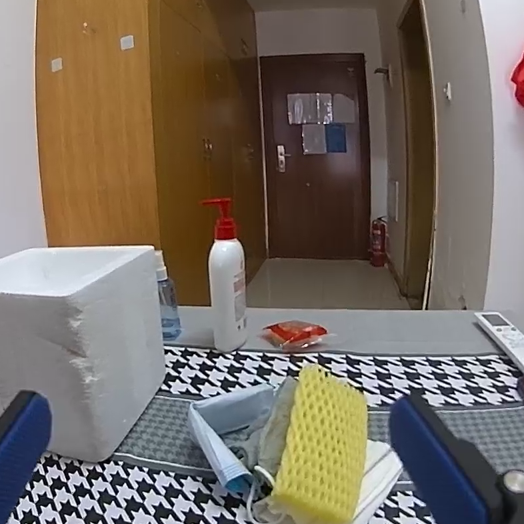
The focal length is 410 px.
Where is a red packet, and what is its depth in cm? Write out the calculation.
Location: (295, 333)
Endpoints: (263, 336), (326, 336)
Size in pixels = 326 - 263 = 63 px
True size ≈ 8.8 cm
Distance from the camera = focal length * true size / size in pixels = 410 * 8.8 / 63 = 57.3 cm
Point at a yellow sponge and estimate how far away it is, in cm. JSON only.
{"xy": [323, 443], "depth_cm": 25.7}
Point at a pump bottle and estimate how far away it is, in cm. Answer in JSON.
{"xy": [226, 284], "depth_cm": 51.6}
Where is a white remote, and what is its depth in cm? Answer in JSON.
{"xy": [512, 340], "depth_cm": 44.5}
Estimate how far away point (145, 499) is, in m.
0.29
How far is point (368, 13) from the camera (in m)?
3.21
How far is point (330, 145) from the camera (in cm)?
369.9
